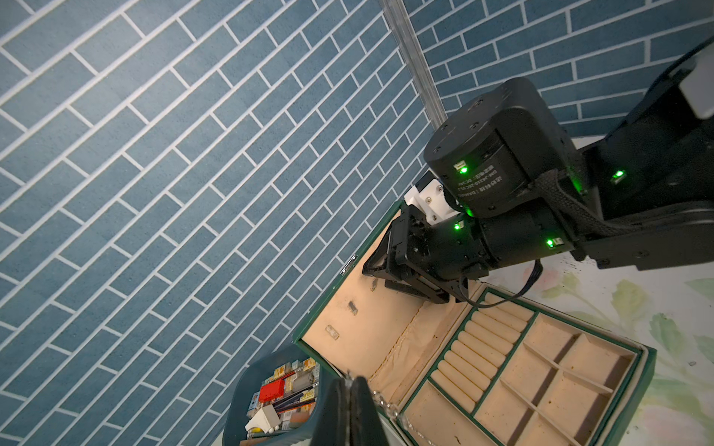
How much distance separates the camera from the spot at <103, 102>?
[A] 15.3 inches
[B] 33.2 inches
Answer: A
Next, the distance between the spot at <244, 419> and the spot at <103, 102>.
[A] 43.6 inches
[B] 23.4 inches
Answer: B
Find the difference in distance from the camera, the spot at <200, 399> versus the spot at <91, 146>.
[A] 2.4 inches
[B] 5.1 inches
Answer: B
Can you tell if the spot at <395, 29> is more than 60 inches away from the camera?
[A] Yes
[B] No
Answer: B
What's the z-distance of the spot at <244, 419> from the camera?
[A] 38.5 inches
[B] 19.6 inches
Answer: B
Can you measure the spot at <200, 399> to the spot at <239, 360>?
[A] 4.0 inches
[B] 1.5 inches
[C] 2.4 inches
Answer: A
